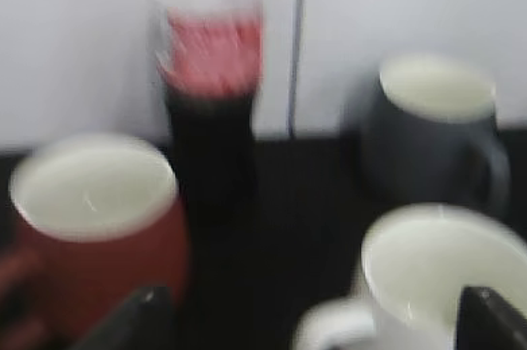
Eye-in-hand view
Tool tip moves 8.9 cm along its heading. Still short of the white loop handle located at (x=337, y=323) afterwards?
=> yes
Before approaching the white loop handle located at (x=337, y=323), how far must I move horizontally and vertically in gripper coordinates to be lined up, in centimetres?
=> right: 1.4 cm, then down: 8.9 cm
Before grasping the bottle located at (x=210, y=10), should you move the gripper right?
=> no
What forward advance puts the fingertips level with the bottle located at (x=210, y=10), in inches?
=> about 9.7 in
